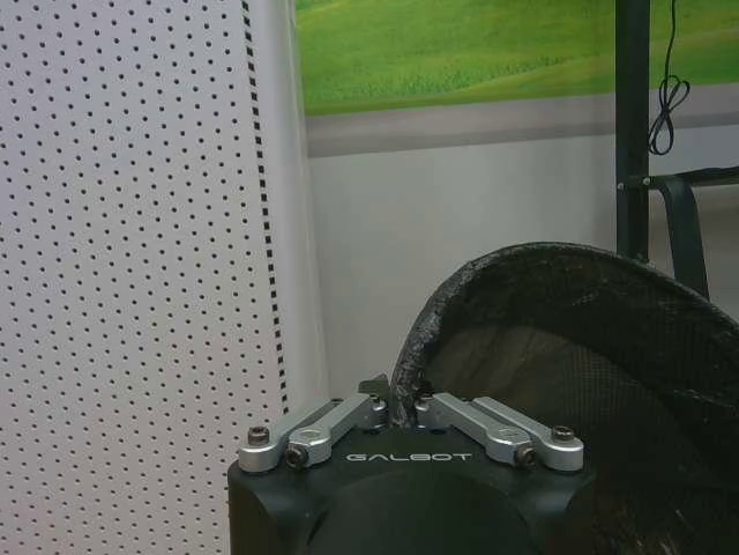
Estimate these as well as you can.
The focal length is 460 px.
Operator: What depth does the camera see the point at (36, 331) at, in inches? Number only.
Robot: 17.1
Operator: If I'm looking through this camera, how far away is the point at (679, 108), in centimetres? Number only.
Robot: 95.5
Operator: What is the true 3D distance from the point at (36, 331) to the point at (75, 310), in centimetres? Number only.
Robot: 4.3
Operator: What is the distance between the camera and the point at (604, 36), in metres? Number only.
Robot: 0.928
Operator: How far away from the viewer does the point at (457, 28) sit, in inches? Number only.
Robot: 35.8
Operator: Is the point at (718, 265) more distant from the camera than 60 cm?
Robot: Yes.
